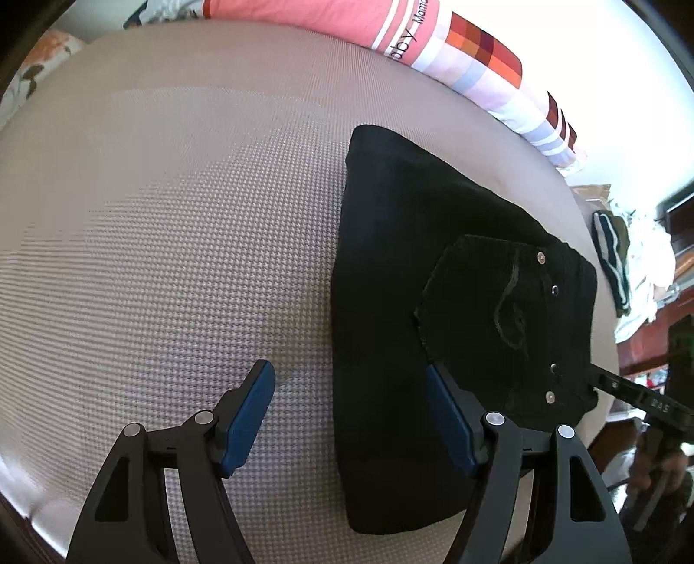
1. As seen in the photo, which lies farther from the camera: the point at x=251, y=219 or the beige mattress at pixel x=174, y=260?
the point at x=251, y=219
2. How far away does the point at x=398, y=234 sit from the point where this was shot?
5in
3. How much distance separates the camera from the point at x=243, y=150?
6in
4. How far does the camera sit from the point at x=393, y=406?
4in
5. Compute the depth of the point at x=339, y=336 in camera coordinates.
5in
6. What's the depth to the point at x=420, y=323?
5in
7. What depth would a depth sensor at the camera report for the point at x=380, y=192?
5in
